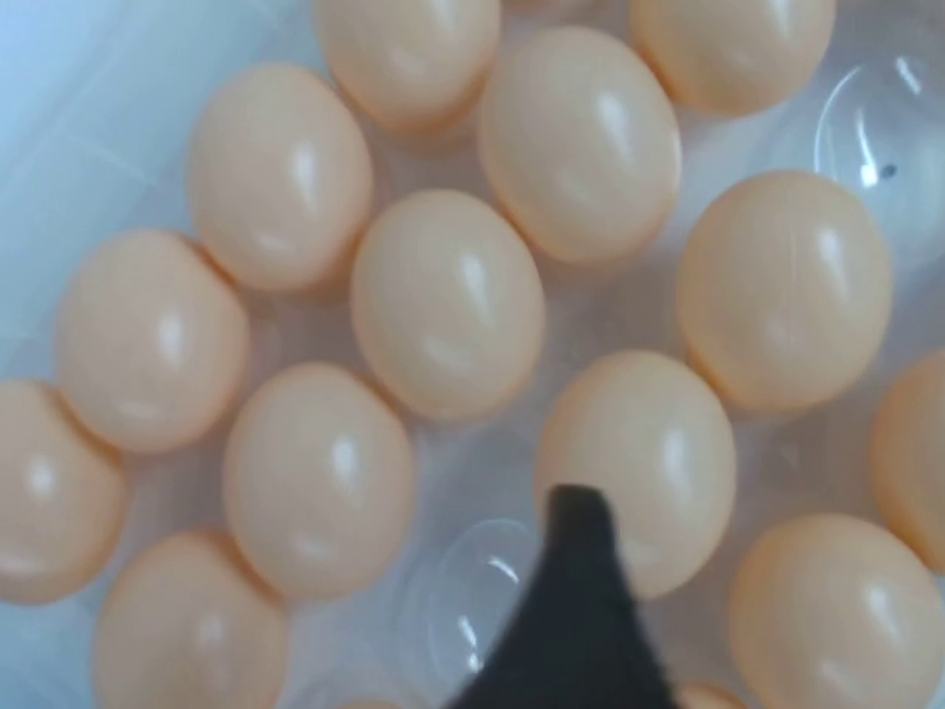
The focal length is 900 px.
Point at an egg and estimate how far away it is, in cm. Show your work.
Pixel: (635, 460)
Edge pixels: (557, 400), (724, 530)
Span in pixels = √((724 − 557)² + (530 − 400)²) = 212 px
Physical span ≈ 4.2 cm
Distance from the camera = focal length × physical span / span in pixels = 900 × 4.2 / 212 = 17.8 cm
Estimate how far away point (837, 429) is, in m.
0.210
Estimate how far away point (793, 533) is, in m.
0.182
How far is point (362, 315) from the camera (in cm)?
19.2
